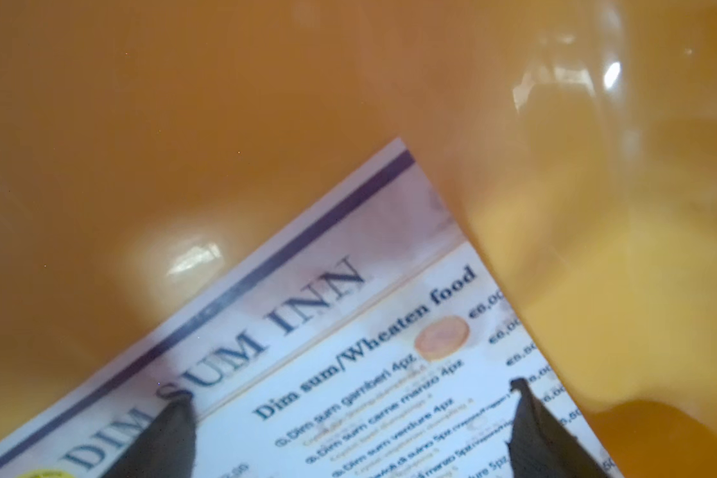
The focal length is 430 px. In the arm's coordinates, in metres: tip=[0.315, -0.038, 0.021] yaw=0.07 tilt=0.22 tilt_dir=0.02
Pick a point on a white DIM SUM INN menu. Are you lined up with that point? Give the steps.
White DIM SUM INN menu: pixel (327, 314)
Spot straight below the gripper: (342, 377)
Error right in the picture ≈ -0.004 m
Error up in the picture ≈ 0.020 m
Picture right, in the arm's axes = (cos(yaw), sin(yaw)) = (cos(0.07), sin(0.07)) = (0.998, 0.070)
Picture up, in the arm's axes = (-sin(yaw), cos(yaw)) = (-0.070, 0.998)
Move = error right * picture right + error up * picture up = -0.004 * (0.998, 0.070) + 0.020 * (-0.070, 0.998) = (-0.005, 0.020) m
Target = tip + move = (0.315, -0.038) + (-0.005, 0.020) = (0.310, -0.018) m
Distance to move = sqrt((-0.005)^2 + 0.020^2) = 0.021 m
Lined up (within 0.02 m)? 0.021 >= 0.02, so no
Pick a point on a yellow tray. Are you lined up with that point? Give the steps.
Yellow tray: pixel (80, 1)
Spot straight below the gripper: (342, 377)
Error right in the picture ≈ -0.035 m
Error up in the picture ≈ 0.082 m
Picture right, in the arm's axes = (cos(yaw), sin(yaw)) = (cos(0.07), sin(0.07)) = (0.998, 0.070)
Picture up, in the arm's axes = (-sin(yaw), cos(yaw)) = (-0.070, 0.998)
Move = error right * picture right + error up * picture up = -0.035 * (0.998, 0.070) + 0.082 * (-0.070, 0.998) = (-0.041, 0.079) m
Target = tip + move = (0.315, -0.038) + (-0.041, 0.079) = (0.274, 0.041) m
Distance to move = sqrt((-0.041)^2 + 0.079^2) = 0.089 m
Lined up (within 0.02 m)? 0.089 >= 0.02, so no
